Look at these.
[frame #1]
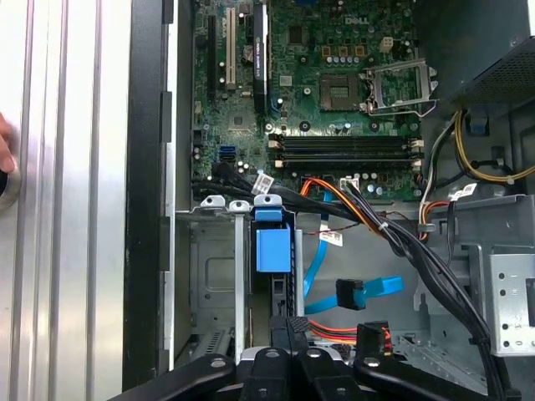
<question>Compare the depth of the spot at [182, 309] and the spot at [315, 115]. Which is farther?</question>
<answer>The spot at [315, 115].</answer>
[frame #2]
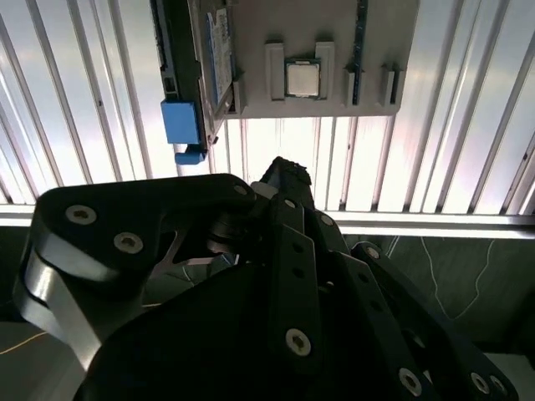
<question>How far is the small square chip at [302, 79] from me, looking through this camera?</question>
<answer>The camera is 32.3 cm from the small square chip at [302, 79].</answer>
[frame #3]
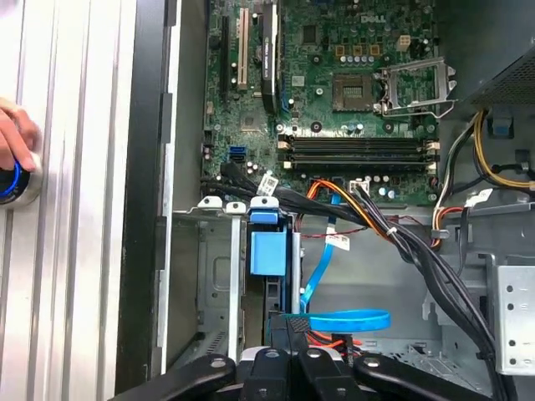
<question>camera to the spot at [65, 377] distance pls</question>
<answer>Its depth is about 36.4 cm.</answer>
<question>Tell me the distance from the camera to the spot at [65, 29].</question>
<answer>Somewhere near 40.2 cm.</answer>
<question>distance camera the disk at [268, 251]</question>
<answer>I'd estimate 20.3 cm.</answer>
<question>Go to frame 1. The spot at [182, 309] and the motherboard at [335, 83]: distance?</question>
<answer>That's roughly 27.9 cm.</answer>
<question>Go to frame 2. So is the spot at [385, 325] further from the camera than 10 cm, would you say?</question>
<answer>Nope.</answer>
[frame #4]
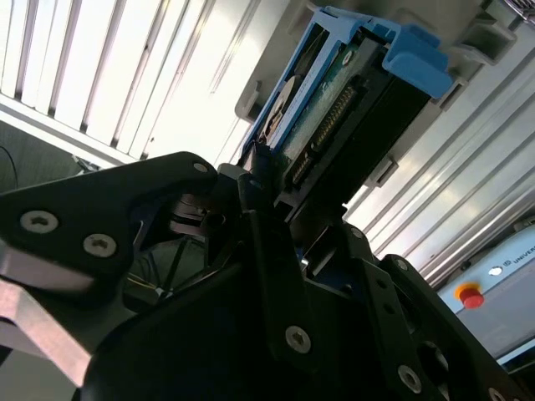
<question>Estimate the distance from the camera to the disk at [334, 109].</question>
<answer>10.9 cm or so.</answer>
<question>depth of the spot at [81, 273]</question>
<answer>The spot at [81, 273] sits about 6.2 cm away.</answer>
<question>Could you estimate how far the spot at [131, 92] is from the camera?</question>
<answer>Roughly 39.0 cm.</answer>
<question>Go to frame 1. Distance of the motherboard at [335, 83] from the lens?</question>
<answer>35.8 cm.</answer>
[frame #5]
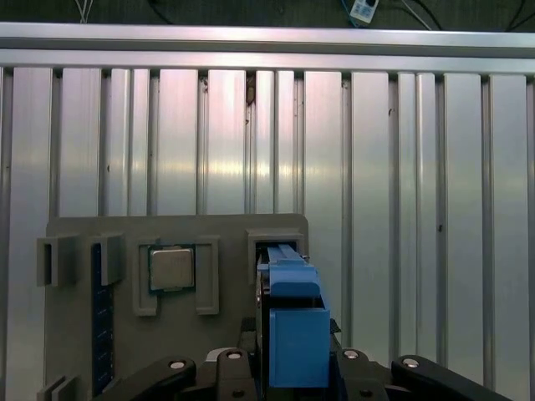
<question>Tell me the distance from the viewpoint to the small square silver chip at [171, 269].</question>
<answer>Its depth is about 25.3 cm.</answer>
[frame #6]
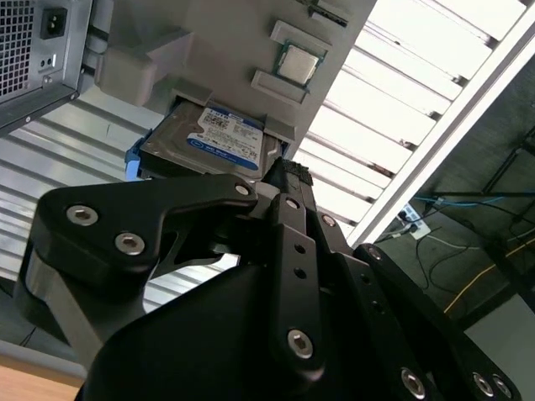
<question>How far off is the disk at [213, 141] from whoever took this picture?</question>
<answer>About 26.9 cm.</answer>
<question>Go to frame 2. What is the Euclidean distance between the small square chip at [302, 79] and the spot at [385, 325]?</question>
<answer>I'd say 28.6 cm.</answer>
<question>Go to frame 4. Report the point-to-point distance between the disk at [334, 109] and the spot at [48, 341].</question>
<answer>That's roughly 9.7 cm.</answer>
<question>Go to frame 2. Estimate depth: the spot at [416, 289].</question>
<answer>That's 10.7 cm.</answer>
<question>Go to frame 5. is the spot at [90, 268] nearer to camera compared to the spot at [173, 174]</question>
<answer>Yep.</answer>
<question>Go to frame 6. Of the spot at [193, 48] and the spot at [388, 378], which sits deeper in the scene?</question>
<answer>The more distant is the spot at [193, 48].</answer>
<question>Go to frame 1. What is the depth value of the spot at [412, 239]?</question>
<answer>I'd estimate 27.9 cm.</answer>
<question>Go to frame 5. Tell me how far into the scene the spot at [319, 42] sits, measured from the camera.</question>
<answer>It's roughly 27.8 cm from the lens.</answer>
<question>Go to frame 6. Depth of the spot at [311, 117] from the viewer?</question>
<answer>It's roughly 35.3 cm from the lens.</answer>
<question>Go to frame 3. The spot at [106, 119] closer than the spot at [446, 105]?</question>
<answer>Nope.</answer>
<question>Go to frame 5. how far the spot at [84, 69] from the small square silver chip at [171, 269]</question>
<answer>18.1 cm or so.</answer>
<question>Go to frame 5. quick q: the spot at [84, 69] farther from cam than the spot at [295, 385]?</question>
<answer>Yep.</answer>
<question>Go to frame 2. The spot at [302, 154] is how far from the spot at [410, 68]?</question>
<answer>Just about 14.0 cm.</answer>
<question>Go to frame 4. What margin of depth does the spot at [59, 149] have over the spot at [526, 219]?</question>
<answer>Looks like 89.5 cm.</answer>
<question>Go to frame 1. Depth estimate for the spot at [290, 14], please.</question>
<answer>It's 36.8 cm away.</answer>
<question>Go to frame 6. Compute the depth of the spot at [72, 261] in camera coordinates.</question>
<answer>Somewhere near 6.8 cm.</answer>
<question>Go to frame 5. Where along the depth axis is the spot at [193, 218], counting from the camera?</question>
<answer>Estimated at 26.3 cm.</answer>
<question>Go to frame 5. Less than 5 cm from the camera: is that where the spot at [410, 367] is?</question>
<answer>Nope.</answer>
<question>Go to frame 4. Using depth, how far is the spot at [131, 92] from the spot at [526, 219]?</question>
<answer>Straight line: 54.4 cm.</answer>
